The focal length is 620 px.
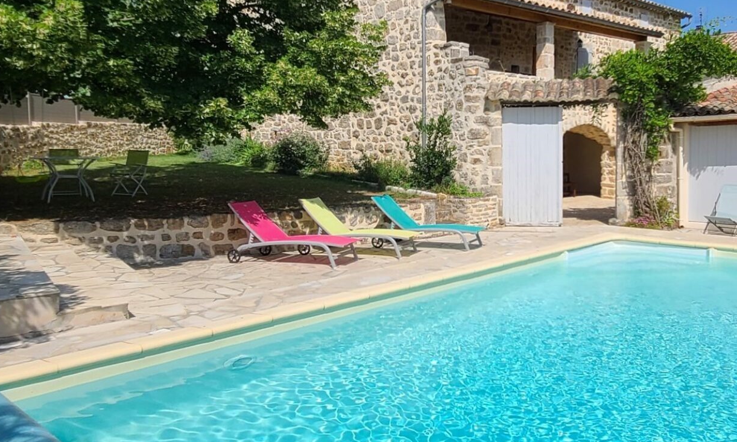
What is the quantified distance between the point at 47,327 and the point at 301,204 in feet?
16.4

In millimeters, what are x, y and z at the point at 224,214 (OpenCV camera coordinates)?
(-2291, -112, 10445)

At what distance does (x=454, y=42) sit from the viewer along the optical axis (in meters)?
14.1

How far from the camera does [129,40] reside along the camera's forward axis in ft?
27.7

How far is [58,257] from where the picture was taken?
8615 millimetres

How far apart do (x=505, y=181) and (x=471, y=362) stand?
26.2 ft

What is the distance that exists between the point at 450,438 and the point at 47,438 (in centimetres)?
252

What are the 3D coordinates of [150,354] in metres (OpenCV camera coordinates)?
(-1.88, 1.16, 5.78)

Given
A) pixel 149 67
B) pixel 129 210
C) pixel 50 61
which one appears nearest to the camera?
pixel 50 61

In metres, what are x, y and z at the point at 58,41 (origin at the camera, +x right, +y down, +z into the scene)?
(-3.50, -2.06, 7.50)

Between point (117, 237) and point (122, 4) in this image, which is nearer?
point (122, 4)

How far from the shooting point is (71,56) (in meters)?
7.71

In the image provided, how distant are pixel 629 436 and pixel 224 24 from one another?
8.74m

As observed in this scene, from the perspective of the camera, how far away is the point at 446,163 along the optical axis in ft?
44.7

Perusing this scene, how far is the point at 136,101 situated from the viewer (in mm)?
8764

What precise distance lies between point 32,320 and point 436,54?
32.9 feet

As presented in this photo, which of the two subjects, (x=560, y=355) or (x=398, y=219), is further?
(x=398, y=219)

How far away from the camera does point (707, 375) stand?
206 inches

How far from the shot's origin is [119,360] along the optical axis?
559 cm

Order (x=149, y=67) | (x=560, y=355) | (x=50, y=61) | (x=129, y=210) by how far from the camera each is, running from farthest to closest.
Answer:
(x=129, y=210) → (x=149, y=67) → (x=50, y=61) → (x=560, y=355)

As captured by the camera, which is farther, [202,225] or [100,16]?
[202,225]

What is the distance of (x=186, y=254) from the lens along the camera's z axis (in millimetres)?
10179

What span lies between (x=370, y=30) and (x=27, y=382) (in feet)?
24.7
